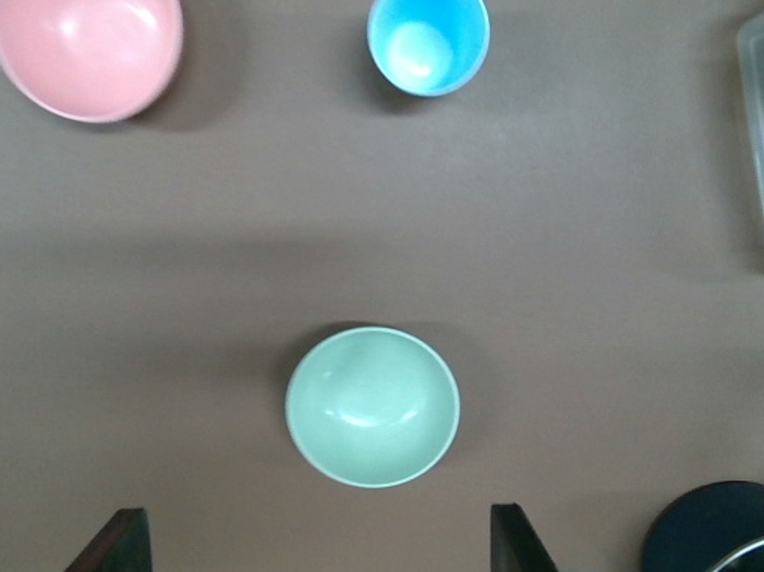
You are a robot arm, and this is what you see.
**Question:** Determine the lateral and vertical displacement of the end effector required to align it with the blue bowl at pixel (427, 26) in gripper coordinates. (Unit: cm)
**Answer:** 6.5 centimetres to the right, then 23.5 centimetres up

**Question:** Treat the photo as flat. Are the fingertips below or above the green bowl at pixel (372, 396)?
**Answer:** below

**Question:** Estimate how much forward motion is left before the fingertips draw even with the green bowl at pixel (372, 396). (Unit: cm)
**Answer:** 33.7 centimetres

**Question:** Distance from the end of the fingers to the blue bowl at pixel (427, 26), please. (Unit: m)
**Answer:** 0.389 metres

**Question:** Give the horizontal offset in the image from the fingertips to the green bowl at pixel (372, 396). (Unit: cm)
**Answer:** 2.5 centimetres to the right

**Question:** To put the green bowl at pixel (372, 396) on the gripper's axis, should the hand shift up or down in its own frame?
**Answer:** down

